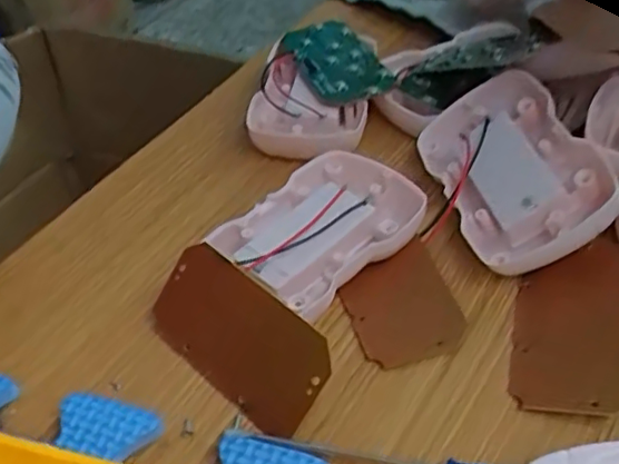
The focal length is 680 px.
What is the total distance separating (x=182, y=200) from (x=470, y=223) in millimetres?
126

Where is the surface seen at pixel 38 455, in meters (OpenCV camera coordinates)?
(-0.066, 0.054, 0.162)

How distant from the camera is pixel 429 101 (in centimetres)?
31.7

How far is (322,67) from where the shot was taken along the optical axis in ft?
1.12

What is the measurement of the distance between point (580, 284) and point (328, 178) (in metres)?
0.10

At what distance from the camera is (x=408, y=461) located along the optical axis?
20.5 centimetres

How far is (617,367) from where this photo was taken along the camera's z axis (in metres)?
0.22

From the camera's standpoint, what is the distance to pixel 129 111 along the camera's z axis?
37.86 inches

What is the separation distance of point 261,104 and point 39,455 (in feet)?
0.66

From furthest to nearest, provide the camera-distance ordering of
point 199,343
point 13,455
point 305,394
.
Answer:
point 199,343 → point 305,394 → point 13,455

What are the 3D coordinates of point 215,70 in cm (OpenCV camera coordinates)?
(-11.2, -19.2, 81.3)

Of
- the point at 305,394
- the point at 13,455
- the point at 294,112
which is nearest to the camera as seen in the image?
the point at 13,455

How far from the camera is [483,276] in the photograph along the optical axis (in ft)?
0.86

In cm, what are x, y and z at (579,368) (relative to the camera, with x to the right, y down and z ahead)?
(8.7, 4.4, 22.1)

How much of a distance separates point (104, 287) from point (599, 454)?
0.606 ft

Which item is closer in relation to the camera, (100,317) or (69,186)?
(100,317)

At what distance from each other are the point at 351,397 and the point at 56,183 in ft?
3.14

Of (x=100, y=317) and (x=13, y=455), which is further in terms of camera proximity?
(x=100, y=317)

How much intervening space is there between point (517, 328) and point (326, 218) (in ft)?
0.26

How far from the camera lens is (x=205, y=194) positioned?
309 millimetres

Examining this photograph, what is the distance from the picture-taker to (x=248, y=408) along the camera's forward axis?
224mm

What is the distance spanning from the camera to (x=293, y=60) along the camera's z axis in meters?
0.34

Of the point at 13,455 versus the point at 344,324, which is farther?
the point at 344,324
